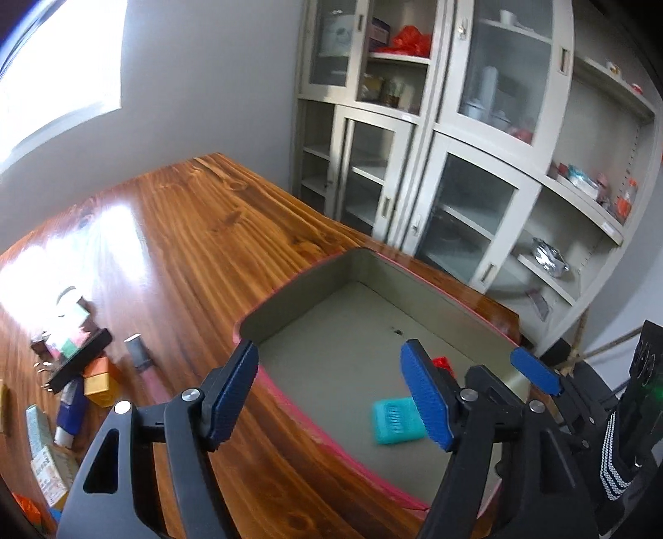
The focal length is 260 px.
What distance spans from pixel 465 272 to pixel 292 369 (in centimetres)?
105.0

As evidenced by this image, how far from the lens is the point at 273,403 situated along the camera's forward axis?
8.01 inches

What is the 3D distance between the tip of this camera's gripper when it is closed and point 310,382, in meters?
0.112

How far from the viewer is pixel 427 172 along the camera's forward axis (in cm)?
88.3

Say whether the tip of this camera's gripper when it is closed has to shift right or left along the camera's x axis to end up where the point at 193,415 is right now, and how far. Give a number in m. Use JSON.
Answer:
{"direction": "left", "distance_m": 0.040}

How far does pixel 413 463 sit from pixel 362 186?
133.2 cm

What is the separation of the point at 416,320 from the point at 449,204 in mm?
845

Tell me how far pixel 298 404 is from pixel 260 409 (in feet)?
0.111

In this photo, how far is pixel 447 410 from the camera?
6.7 cm

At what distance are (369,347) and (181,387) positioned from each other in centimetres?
19.3

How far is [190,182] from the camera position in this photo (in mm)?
517

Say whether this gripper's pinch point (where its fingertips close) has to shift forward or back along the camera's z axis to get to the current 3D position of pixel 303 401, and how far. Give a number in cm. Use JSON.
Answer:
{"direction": "forward", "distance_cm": 7.6}

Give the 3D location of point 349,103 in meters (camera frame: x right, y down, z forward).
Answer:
(0.105, -0.808, 0.984)

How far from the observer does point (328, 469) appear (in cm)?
16.4

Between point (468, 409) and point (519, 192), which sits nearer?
point (468, 409)

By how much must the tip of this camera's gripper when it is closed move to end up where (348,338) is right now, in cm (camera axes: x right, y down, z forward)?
(2.2, 3.0, 13.1)

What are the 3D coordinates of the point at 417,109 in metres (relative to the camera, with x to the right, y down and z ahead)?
(0.398, -0.739, 0.893)

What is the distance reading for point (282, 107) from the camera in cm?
121.6

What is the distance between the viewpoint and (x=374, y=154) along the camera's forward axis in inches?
49.49

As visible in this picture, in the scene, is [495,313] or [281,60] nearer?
[495,313]

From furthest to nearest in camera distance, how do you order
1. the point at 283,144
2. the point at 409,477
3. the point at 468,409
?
the point at 283,144 > the point at 409,477 > the point at 468,409

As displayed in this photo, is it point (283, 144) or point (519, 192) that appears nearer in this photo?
point (519, 192)

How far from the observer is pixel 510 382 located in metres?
0.209

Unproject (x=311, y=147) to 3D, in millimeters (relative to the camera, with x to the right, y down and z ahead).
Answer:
(-98, -816, 1457)

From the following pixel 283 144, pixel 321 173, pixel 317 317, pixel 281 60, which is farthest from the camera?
pixel 321 173

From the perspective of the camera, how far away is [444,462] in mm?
166

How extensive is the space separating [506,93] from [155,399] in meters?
1.126
